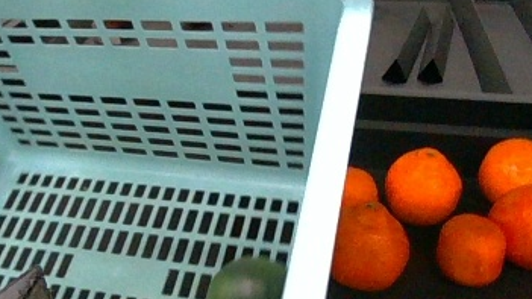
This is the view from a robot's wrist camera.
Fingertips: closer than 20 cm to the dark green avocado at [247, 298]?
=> no
